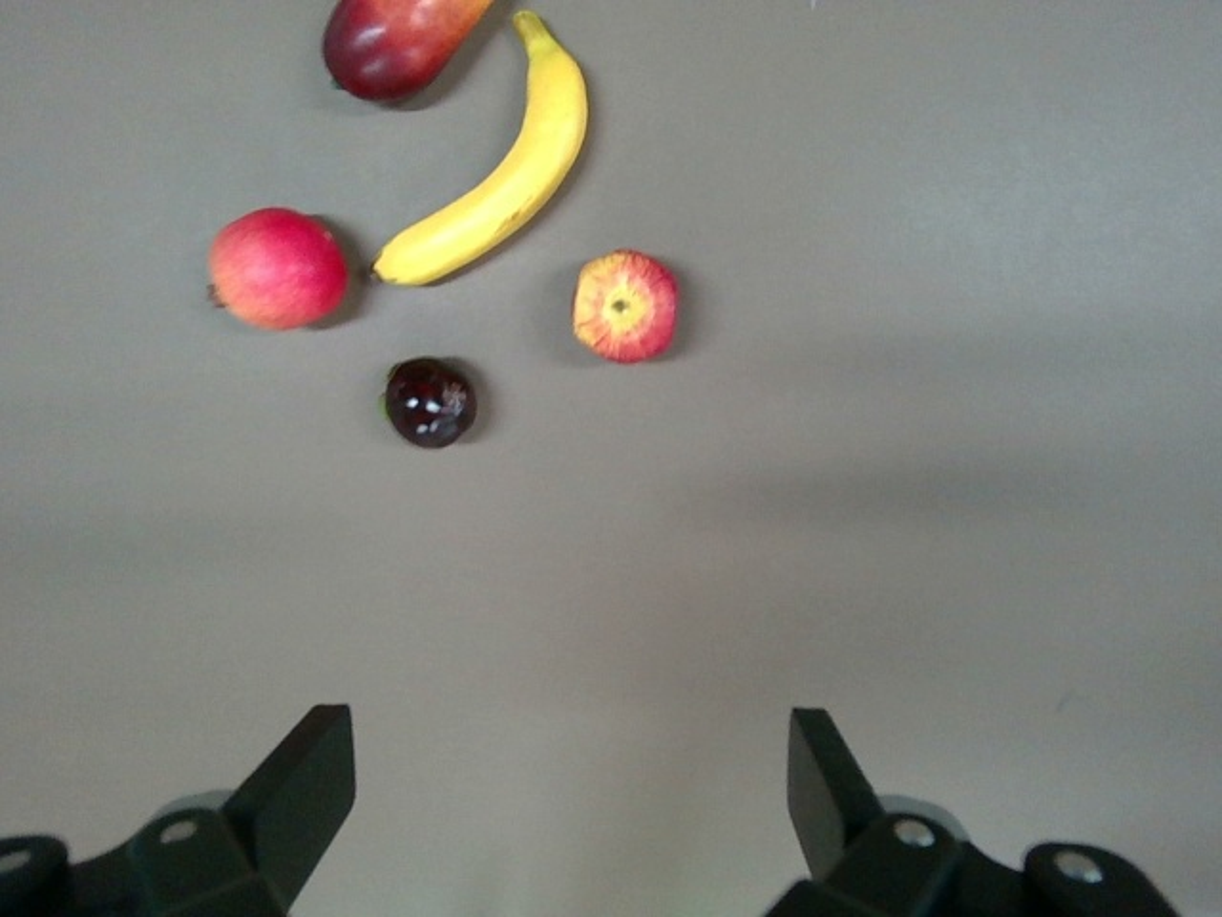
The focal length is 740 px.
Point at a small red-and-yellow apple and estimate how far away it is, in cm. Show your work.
Position in the image: (625, 300)
Opposite edges: (625, 249), (625, 362)
Apparent size = 362 − 249 = 113 px
Actual size ≈ 6.7 cm
Depth = focal length × actual size ÷ apparent size = 740 × 6.7 ÷ 113 = 43.9 cm
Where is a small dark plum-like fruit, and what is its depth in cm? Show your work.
Position in the image: (430, 396)
Opposite edges: (394, 367), (460, 433)
Apparent size = √((460 − 394)² + (433 − 367)²) = 93 px
Actual size ≈ 6.0 cm
Depth = focal length × actual size ÷ apparent size = 740 × 6.0 ÷ 93 = 47.7 cm
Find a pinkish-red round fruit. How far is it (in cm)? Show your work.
Position in the image: (277, 266)
Opposite edges: (278, 209), (278, 329)
Apparent size = 329 − 209 = 120 px
Actual size ≈ 7.3 cm
Depth = focal length × actual size ÷ apparent size = 740 × 7.3 ÷ 120 = 45.0 cm
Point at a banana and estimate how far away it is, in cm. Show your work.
Position in the image: (468, 228)
Opposite edges: (435, 280), (565, 50)
Apparent size = √((565 − 435)² + (280 − 50)²) = 264 px
Actual size ≈ 16.2 cm
Depth = focal length × actual size ÷ apparent size = 740 × 16.2 ÷ 264 = 45.4 cm
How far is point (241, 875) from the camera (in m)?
0.089
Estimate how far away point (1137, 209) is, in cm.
48.0
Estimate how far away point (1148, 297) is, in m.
0.492
